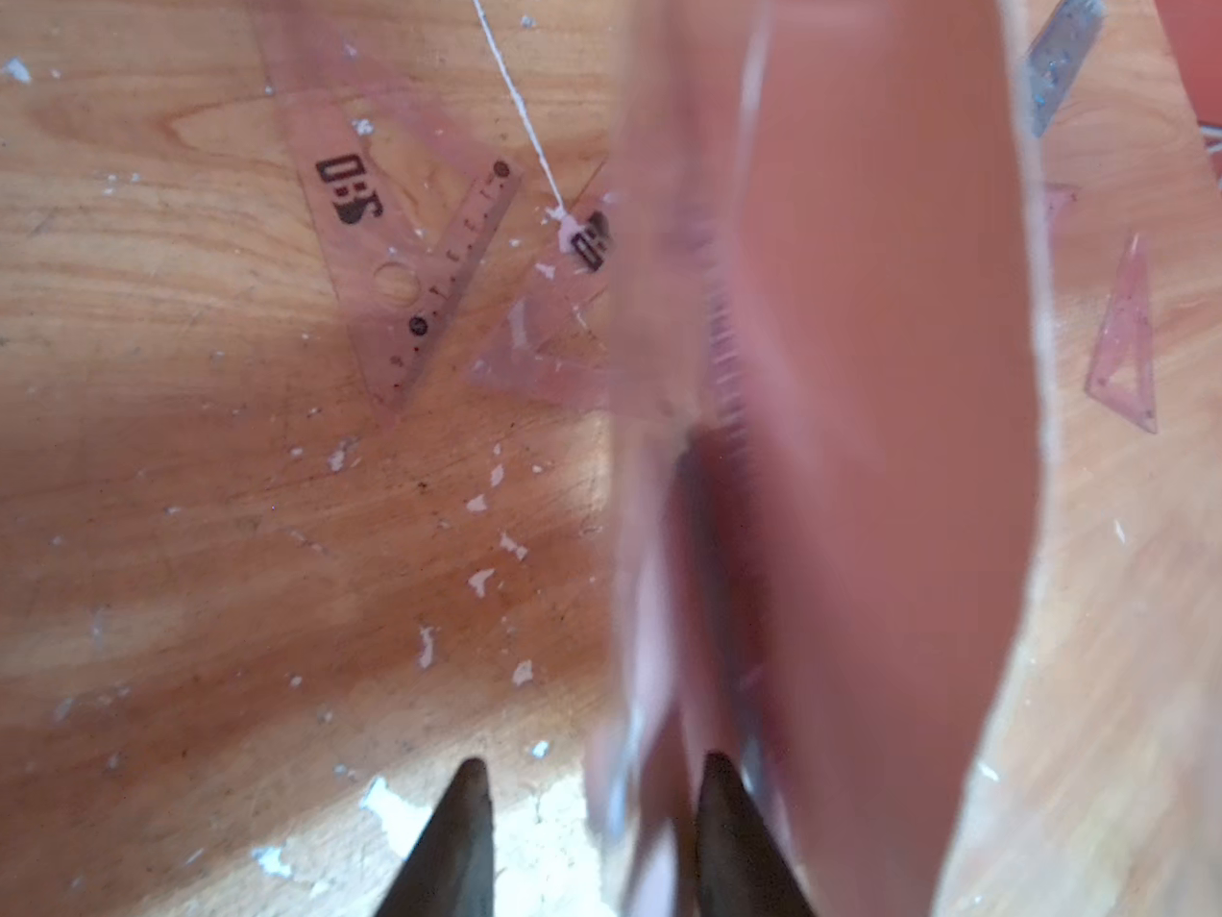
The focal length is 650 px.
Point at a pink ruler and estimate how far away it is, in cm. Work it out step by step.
Position in the image: (402, 282)
Edges: (304, 194), (473, 138)
Span in the image = sqrt((473 - 304)**2 + (194 - 138)**2) = 178 px
True span ~ 4.5 cm
Distance = focal length * true span / span in the image = 650 * 4.5 / 178 = 16.4 cm
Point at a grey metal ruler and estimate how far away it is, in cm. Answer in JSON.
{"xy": [1055, 58], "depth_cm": 36.0}
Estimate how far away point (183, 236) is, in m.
0.134
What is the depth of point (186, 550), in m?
0.125
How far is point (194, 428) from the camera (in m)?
0.129
